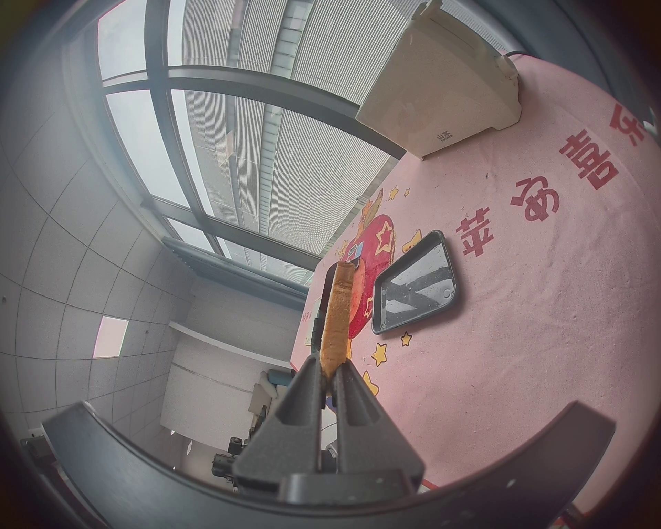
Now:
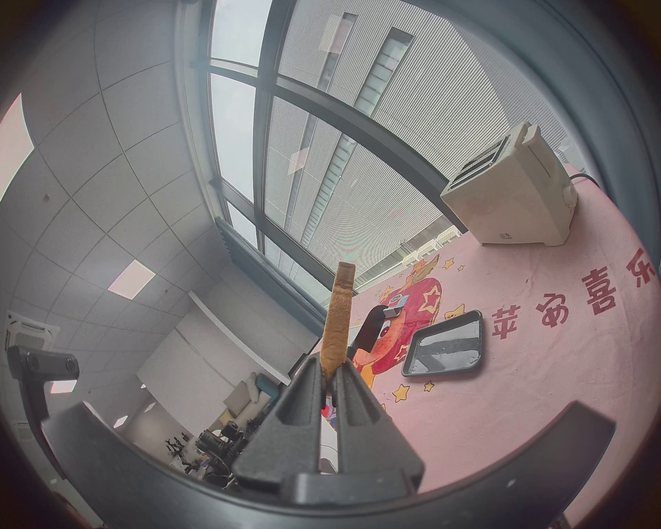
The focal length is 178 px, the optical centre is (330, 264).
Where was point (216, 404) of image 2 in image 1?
[243, 415]
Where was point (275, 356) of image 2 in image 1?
[275, 347]
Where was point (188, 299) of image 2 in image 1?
[172, 330]
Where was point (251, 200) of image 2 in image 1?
[187, 206]
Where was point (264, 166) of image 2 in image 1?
[185, 165]
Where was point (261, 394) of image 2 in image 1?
[278, 388]
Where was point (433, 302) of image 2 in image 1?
[387, 239]
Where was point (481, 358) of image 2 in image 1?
[458, 288]
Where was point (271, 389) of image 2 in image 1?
[285, 379]
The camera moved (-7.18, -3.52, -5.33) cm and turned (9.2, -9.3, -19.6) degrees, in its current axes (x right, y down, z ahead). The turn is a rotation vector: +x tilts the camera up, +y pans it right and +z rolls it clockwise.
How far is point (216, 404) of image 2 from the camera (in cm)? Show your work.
In image 1: (243, 415)
Lens distortion: too large to triangulate
Estimated depth ≈ 295.5 cm
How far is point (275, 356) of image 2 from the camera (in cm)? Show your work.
In image 1: (275, 347)
Lens distortion: too large to triangulate
Estimated depth ≈ 366.2 cm
